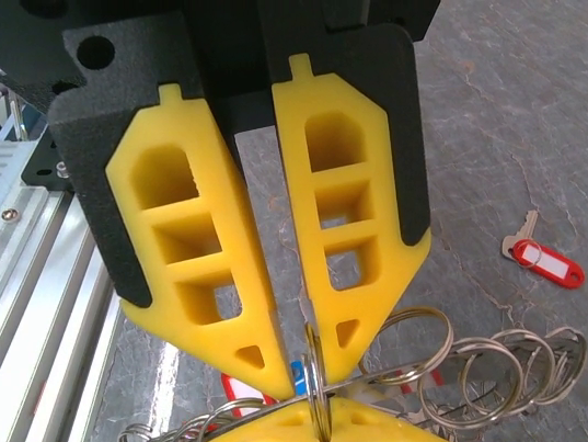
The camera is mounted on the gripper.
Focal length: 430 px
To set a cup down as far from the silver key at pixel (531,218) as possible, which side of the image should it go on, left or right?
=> Left
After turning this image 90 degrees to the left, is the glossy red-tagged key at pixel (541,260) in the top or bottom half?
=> Top
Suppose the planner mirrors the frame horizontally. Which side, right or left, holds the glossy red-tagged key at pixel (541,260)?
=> Left
